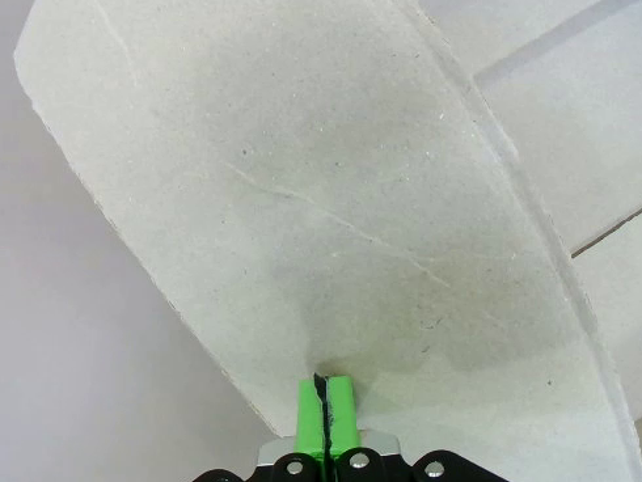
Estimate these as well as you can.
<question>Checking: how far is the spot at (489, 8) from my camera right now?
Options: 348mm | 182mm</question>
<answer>182mm</answer>
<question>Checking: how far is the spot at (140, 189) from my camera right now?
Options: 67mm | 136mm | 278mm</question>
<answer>136mm</answer>
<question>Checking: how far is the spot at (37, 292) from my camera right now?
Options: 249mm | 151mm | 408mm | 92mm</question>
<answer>249mm</answer>
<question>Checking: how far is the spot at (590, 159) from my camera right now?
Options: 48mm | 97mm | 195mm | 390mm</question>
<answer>195mm</answer>
